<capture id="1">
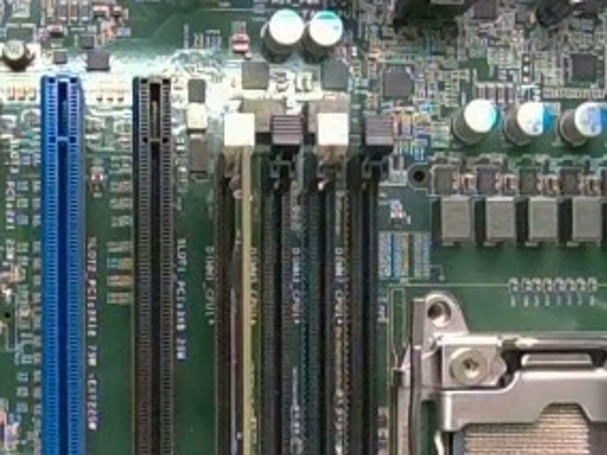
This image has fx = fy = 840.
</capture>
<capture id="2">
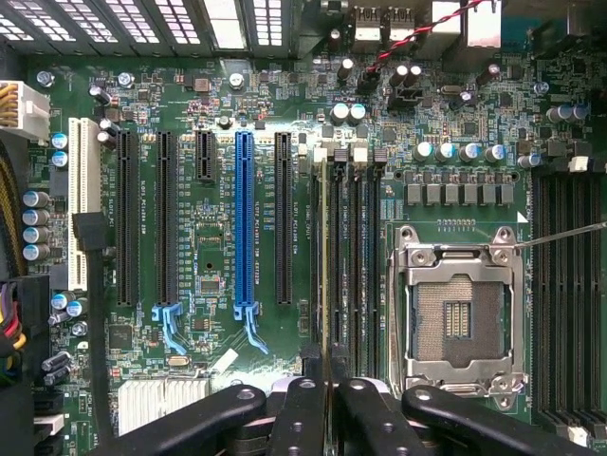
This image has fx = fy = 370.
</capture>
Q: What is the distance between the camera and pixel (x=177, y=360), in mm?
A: About 200 millimeters.
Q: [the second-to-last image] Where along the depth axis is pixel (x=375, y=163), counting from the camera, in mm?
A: About 192 millimeters.
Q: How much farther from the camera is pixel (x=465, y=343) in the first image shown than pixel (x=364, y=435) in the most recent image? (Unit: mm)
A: 122 millimeters.
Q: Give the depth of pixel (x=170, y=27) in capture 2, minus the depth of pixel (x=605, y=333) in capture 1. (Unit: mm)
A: -36 millimeters.
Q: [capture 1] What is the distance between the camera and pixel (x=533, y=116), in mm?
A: About 206 millimeters.
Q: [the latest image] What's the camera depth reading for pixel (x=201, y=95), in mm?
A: About 201 millimeters.
